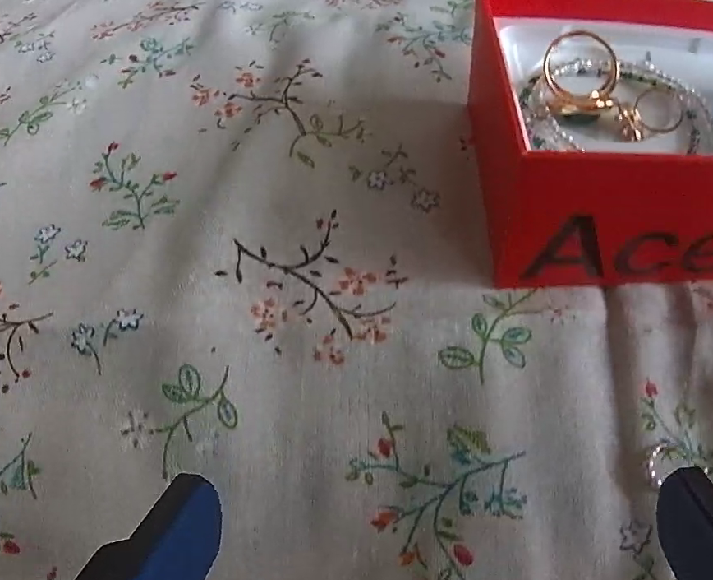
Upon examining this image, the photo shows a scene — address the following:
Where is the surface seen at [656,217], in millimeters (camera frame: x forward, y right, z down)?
(153, 83, -21)

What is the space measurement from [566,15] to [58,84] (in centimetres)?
22.3

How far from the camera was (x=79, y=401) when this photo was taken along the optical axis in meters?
0.159

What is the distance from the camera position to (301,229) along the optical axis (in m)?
0.194

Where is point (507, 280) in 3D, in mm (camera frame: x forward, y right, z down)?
(180, 45, -3)

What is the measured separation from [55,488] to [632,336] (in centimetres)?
17.3

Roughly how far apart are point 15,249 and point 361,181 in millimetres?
128

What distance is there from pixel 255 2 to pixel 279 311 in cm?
20.2

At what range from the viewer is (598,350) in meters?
0.168

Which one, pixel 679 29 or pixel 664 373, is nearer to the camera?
pixel 664 373

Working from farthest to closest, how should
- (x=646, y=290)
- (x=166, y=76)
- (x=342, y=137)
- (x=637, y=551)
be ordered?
(x=166, y=76), (x=342, y=137), (x=646, y=290), (x=637, y=551)

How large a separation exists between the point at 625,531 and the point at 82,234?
19.4 centimetres

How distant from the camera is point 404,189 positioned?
20.7 cm

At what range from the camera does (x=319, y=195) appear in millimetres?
203

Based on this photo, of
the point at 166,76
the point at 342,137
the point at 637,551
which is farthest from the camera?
the point at 166,76

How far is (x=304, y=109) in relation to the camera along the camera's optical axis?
227mm

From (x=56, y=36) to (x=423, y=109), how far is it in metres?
0.209

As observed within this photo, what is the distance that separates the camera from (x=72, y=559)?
5.28 inches

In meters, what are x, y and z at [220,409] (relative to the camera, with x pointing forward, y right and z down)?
(0.159, -0.037, 0.032)

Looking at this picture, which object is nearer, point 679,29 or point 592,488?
point 592,488

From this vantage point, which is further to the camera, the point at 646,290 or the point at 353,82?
the point at 353,82

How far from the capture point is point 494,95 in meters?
0.168

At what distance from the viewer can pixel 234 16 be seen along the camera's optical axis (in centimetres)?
27.8
